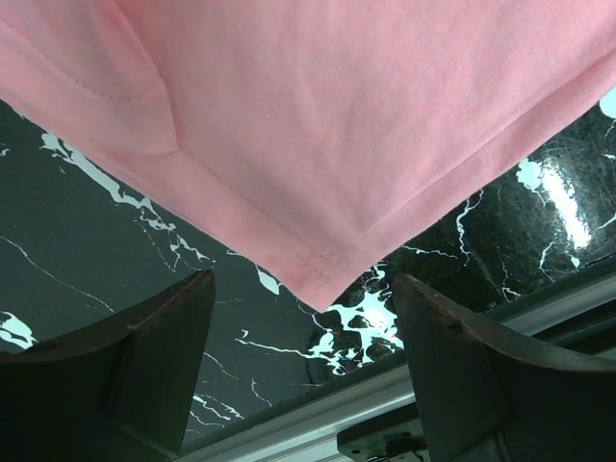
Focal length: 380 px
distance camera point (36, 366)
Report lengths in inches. 2.1
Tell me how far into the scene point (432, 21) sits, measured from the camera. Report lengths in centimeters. 11.0
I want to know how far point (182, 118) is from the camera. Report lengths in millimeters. 127
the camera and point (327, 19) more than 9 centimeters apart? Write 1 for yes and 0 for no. 1
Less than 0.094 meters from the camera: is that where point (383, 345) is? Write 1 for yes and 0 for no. 0
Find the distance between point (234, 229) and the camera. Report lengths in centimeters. 15.5
